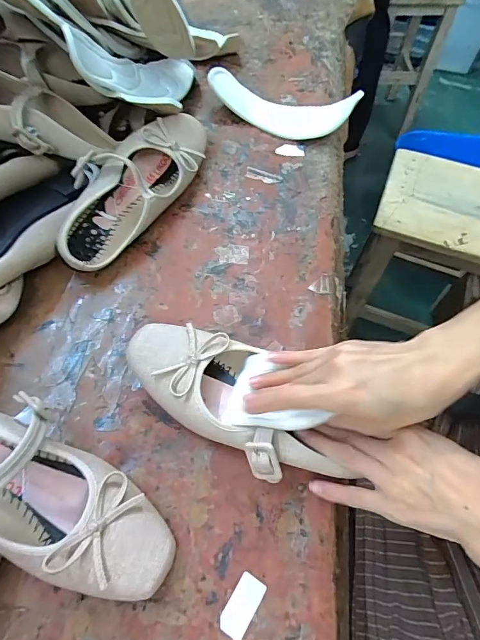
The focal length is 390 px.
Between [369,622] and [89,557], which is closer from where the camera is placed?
[89,557]

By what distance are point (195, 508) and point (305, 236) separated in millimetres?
317

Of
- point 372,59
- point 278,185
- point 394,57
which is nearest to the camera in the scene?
point 278,185

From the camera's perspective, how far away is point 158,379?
34.1cm

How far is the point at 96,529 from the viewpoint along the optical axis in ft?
0.911

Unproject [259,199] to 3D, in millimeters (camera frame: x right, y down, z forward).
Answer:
(25, -154, 497)

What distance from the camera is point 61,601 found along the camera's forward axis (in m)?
0.295

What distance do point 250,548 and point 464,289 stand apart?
1001 millimetres

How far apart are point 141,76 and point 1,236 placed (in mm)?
293

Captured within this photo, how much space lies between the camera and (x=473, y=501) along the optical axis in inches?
10.53

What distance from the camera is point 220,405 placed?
36.5cm

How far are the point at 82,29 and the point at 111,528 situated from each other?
52.8cm

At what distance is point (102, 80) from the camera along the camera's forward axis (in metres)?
0.420

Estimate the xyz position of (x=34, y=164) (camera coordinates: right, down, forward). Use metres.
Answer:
(-0.226, -0.171, 0.428)

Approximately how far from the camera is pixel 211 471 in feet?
1.122

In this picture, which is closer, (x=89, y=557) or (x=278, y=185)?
(x=89, y=557)

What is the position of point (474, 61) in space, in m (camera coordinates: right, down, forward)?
(1.091, -1.203, 1.808)

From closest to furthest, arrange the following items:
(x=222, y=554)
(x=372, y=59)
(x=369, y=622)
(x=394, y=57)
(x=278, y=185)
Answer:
(x=222, y=554)
(x=369, y=622)
(x=278, y=185)
(x=372, y=59)
(x=394, y=57)

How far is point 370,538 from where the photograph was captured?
381 mm

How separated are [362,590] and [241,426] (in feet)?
0.676

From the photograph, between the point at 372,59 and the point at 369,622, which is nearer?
the point at 369,622

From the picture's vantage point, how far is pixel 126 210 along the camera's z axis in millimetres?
461

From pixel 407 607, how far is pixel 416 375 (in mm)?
222
